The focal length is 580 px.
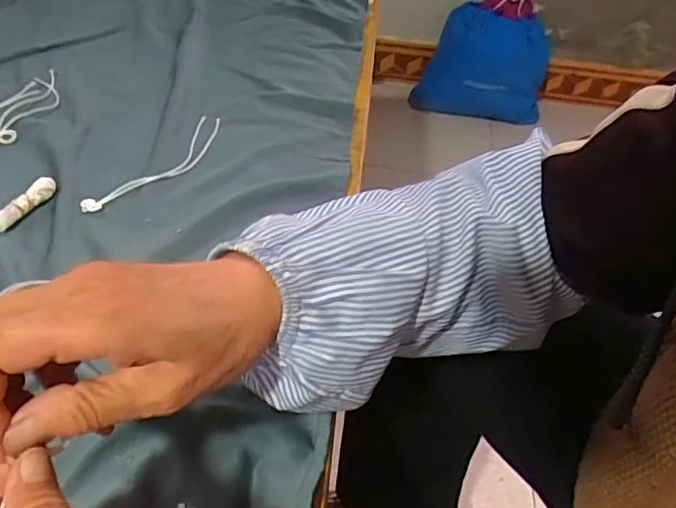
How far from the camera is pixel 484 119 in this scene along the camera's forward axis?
1.75m

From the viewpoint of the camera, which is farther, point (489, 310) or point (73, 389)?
point (489, 310)

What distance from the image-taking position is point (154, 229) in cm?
50.0

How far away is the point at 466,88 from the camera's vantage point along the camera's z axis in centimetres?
166.4

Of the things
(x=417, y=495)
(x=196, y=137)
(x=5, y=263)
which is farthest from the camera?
(x=417, y=495)

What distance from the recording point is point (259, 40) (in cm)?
80.4

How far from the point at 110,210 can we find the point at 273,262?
0.30 m

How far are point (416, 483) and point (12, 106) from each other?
0.65 meters

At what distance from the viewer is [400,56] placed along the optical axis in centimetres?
184.0

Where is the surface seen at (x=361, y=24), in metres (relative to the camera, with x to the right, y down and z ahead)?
(0.035, -0.343, 0.857)

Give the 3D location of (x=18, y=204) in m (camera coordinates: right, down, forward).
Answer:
(-0.279, -0.043, 0.494)

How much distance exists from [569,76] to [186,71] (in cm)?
139.5

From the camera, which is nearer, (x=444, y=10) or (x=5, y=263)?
(x=5, y=263)

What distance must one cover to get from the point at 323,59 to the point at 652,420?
629 mm

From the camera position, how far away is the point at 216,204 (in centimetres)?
51.5

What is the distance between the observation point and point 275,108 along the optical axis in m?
0.65

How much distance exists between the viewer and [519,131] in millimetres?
1791

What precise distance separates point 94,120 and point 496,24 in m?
1.30

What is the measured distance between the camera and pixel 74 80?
0.70m

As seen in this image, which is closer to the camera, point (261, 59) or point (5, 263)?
point (5, 263)

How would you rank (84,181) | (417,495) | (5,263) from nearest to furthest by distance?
(5,263) → (84,181) → (417,495)

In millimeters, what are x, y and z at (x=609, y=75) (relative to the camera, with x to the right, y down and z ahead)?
(818, -539, 1756)

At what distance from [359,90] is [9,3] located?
574 millimetres
